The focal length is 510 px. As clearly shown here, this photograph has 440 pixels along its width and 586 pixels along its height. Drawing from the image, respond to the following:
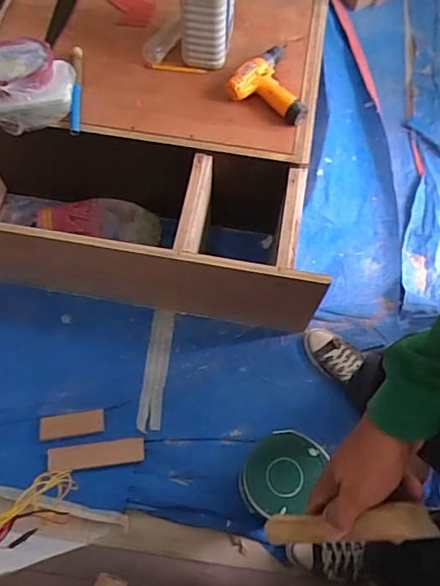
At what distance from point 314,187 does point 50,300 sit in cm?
80.9

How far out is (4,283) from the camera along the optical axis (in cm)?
134.6

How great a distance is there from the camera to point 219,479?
120.4cm

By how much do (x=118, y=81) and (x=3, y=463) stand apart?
93.8 centimetres

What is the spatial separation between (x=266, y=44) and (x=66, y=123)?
0.575m

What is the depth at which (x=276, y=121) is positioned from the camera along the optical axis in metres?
1.208

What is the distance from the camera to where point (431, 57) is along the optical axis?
171.0cm

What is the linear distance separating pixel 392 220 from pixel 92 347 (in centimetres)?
92.4

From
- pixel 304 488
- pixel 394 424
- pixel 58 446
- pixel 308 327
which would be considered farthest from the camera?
pixel 308 327

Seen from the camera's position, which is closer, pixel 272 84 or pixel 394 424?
pixel 394 424

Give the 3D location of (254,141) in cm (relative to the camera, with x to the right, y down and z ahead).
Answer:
(8.0, -35.4, 118.5)

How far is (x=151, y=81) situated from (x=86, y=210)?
1.303 ft

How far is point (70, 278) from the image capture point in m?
1.254

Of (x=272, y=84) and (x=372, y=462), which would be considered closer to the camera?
(x=372, y=462)

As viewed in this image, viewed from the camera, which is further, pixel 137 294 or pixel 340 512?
pixel 137 294

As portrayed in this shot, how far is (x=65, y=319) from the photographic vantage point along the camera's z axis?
1.318 m

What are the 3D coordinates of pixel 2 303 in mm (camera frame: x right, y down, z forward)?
(-572, 27, 1332)

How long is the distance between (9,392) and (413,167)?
1309 mm

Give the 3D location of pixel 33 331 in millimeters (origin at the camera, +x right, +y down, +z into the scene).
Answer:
(-483, 101, 1309)

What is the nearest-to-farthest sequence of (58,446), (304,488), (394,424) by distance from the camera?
(394,424)
(304,488)
(58,446)

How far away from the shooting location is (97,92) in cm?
120.6

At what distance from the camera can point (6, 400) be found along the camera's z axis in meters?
1.236

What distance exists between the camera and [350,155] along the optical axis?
155.5 cm
